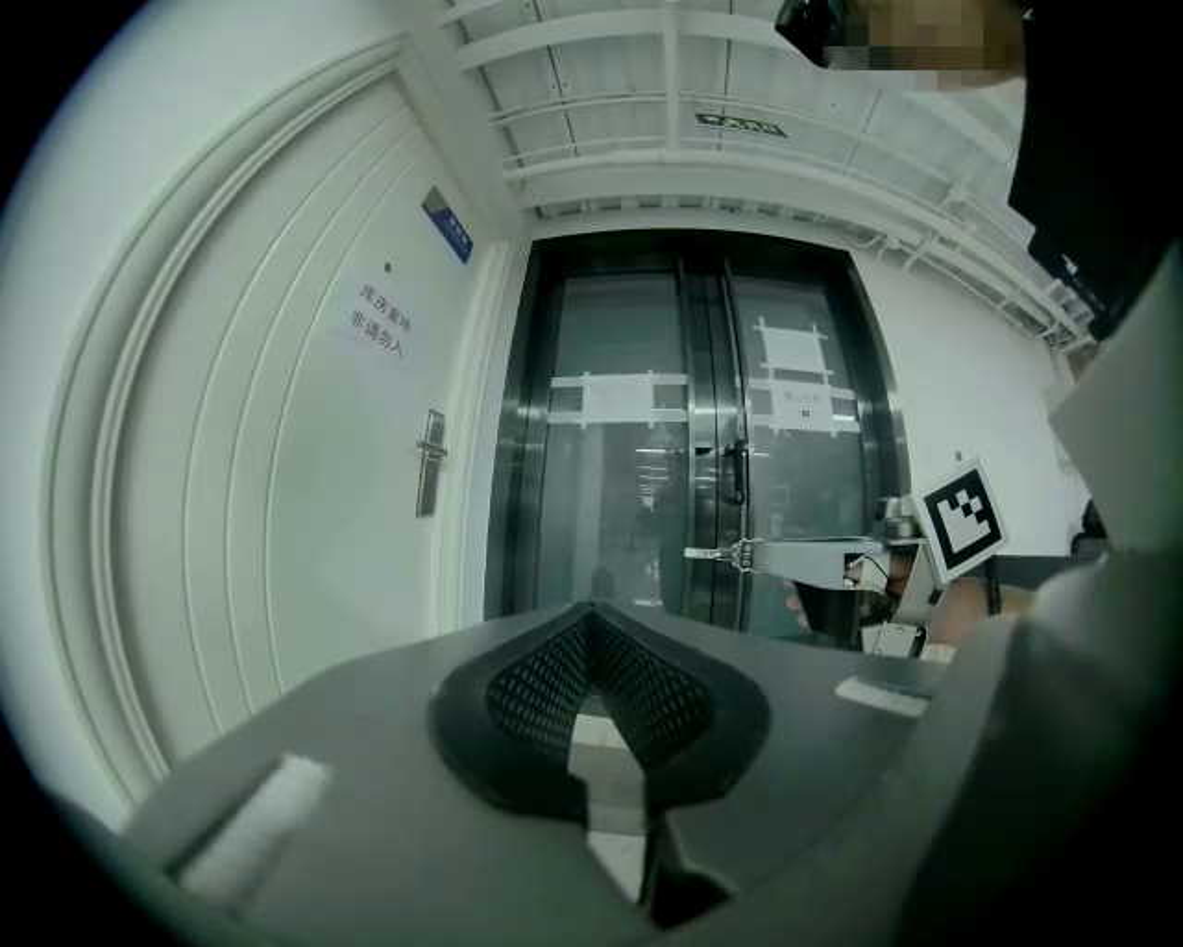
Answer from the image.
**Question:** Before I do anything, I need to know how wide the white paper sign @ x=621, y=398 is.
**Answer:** 31.7 centimeters

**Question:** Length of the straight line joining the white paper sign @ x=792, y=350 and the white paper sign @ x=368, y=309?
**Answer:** 163.0 centimeters

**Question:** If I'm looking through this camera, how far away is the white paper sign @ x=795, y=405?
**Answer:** 107.3 centimeters

